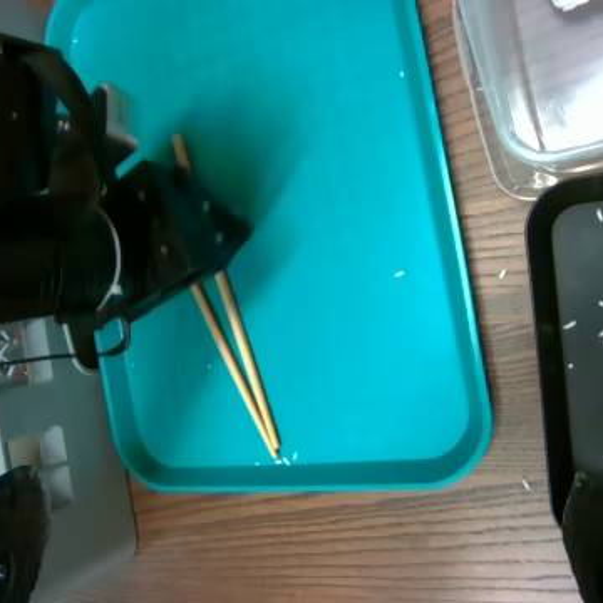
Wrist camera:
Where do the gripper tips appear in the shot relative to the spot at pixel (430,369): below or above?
below
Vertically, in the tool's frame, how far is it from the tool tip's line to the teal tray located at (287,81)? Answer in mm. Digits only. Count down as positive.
-53
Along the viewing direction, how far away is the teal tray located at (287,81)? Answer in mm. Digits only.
360
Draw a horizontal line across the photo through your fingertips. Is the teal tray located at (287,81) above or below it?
above
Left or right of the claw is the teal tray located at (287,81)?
left
